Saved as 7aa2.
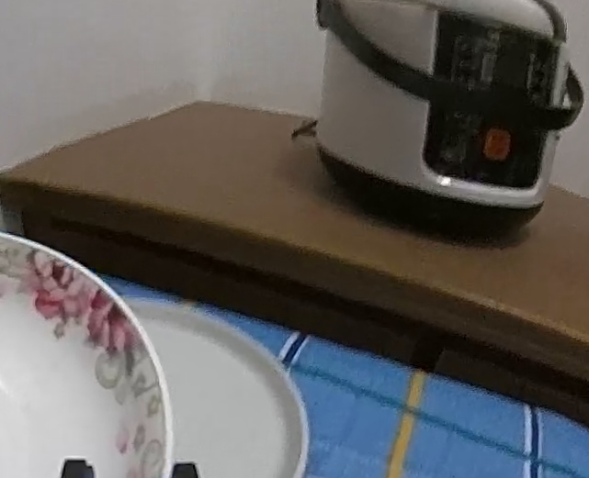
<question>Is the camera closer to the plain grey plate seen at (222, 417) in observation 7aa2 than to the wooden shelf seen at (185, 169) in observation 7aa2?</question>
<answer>Yes.</answer>
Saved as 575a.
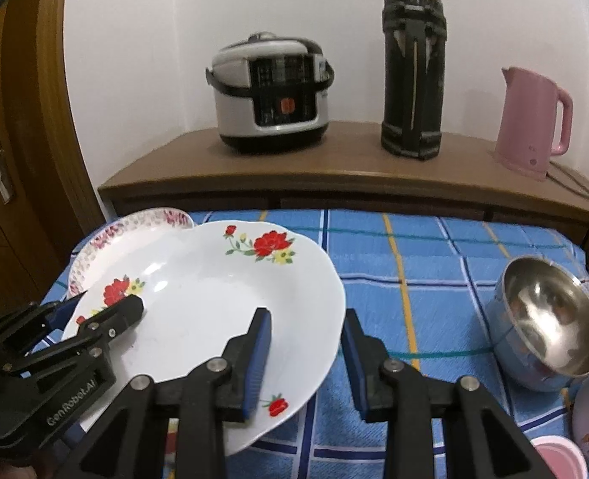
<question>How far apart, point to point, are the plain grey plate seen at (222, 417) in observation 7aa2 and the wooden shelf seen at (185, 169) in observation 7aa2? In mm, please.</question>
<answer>260 millimetres.</answer>
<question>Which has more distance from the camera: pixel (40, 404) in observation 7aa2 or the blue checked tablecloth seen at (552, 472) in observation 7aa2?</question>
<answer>The blue checked tablecloth seen at (552, 472) in observation 7aa2.</answer>
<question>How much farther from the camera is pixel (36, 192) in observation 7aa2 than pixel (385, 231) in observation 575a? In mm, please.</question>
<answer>128 millimetres.</answer>
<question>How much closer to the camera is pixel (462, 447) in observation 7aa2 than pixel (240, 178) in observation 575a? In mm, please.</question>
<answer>80 millimetres.</answer>
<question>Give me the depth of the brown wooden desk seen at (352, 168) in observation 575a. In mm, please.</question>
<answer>351 millimetres.</answer>
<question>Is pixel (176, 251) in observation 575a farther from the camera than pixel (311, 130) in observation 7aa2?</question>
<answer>No.</answer>
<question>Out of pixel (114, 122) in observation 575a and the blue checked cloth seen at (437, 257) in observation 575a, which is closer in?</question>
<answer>The blue checked cloth seen at (437, 257) in observation 575a.</answer>
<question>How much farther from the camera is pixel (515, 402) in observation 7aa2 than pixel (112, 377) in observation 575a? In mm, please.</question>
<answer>245 millimetres.</answer>
